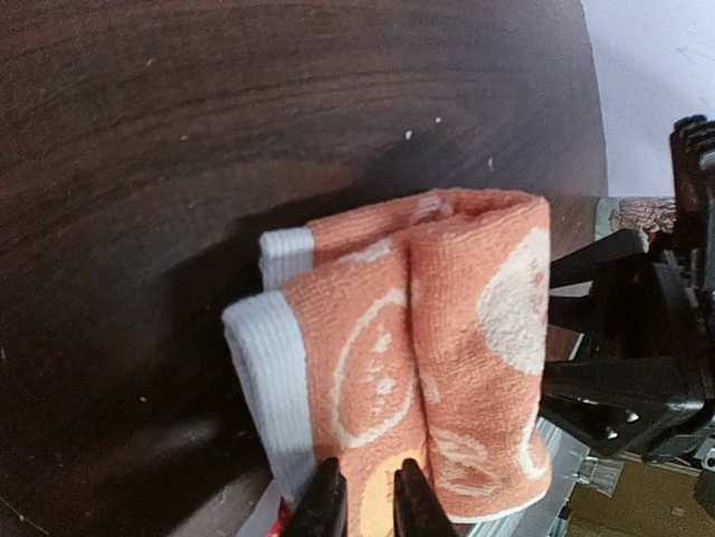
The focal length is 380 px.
### If I wanted my jaws lined up with the orange towel seen at <396, 329>, how far would I slide sideways, in millimetres? No need to be exact.
7 mm to the right.

### What distance along the pointing axis separates the jaws from the orange towel seen at <396, 329>, in millimetres? No need to be exact.
29 mm.

### I want to point straight at the orange towel seen at <396, 329>. In my camera view, up or down?
Up.

